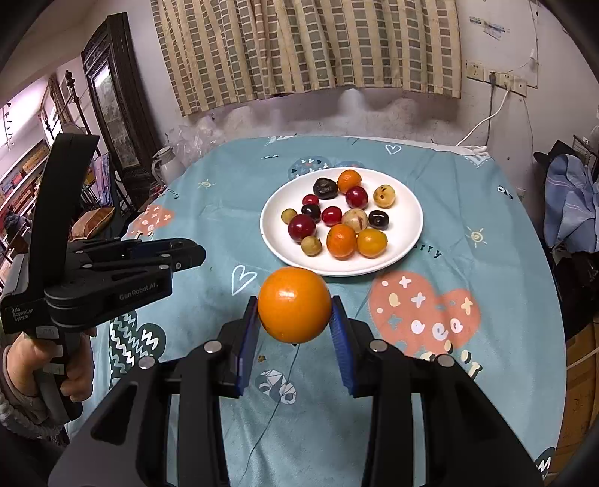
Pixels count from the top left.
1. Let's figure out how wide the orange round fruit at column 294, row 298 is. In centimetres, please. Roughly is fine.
3cm
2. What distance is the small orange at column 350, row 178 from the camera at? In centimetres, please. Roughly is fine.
39cm
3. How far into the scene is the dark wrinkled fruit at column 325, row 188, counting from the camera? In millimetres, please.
405mm
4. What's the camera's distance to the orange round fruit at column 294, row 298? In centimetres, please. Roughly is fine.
10cm
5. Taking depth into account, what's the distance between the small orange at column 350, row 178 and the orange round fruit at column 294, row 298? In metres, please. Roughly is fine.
0.34m
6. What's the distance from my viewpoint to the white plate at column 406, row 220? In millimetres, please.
327mm
